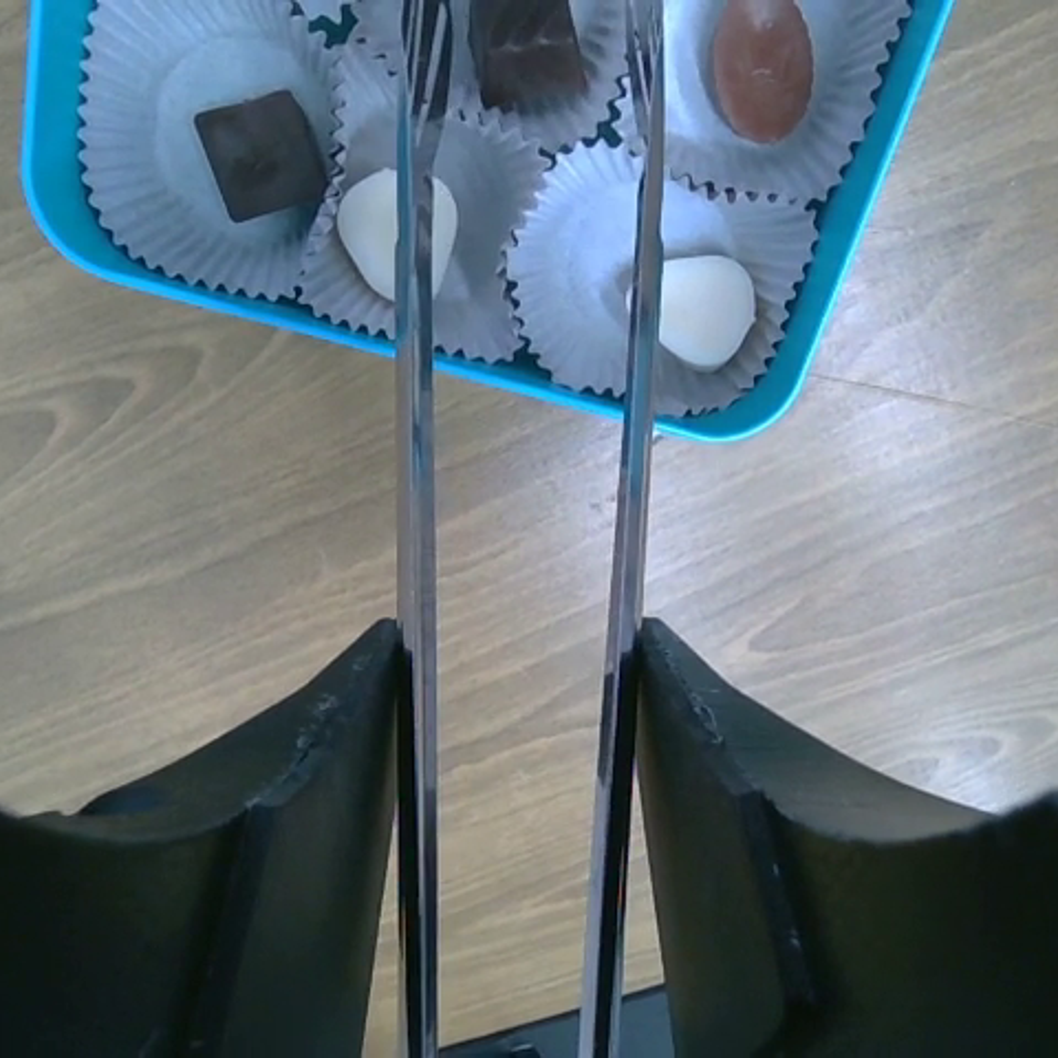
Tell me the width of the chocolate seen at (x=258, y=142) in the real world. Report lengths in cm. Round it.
3 centimeters.
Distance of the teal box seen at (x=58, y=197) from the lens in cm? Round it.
20 centimeters.
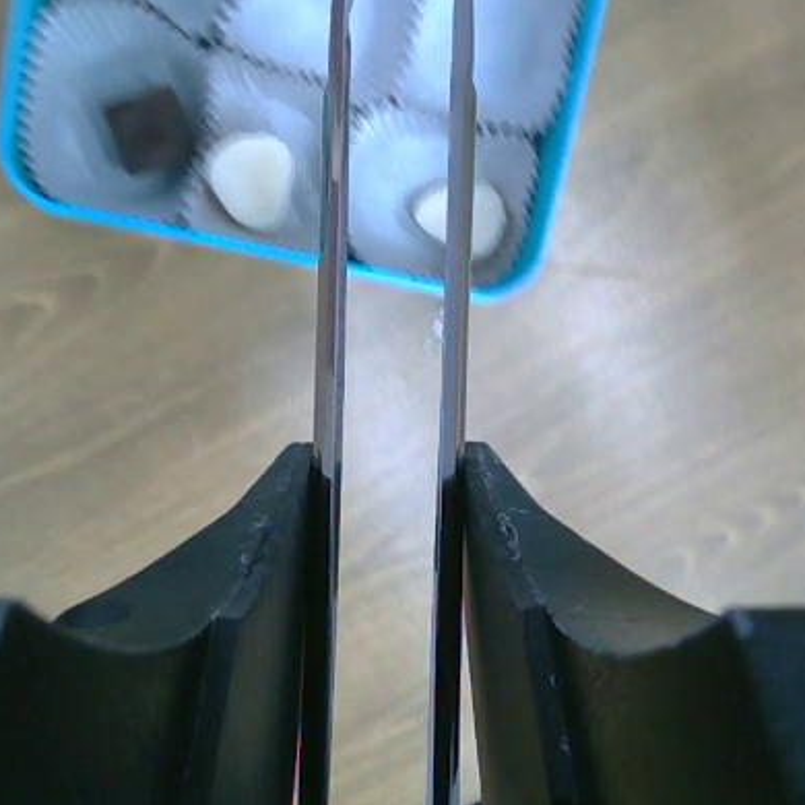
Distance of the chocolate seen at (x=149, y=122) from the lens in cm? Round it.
29 centimeters.
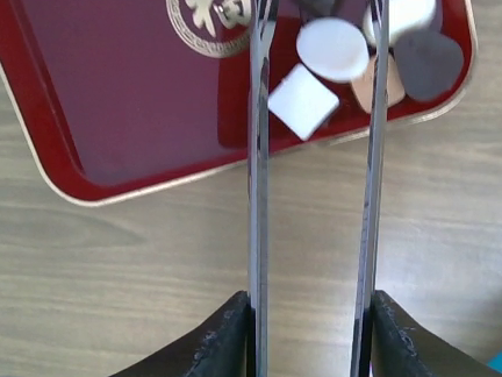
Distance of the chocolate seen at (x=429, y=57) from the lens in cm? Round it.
22 centimeters.
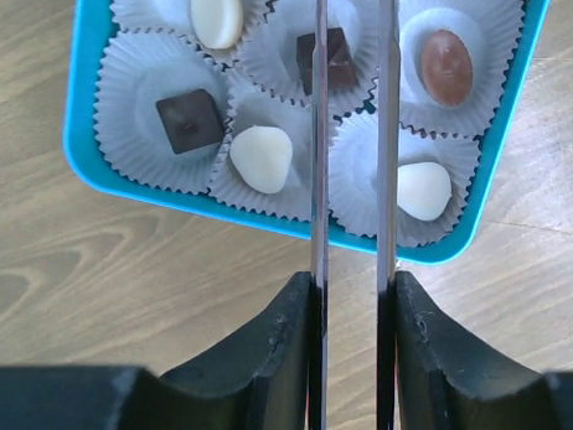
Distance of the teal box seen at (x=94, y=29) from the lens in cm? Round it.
21 centimeters.
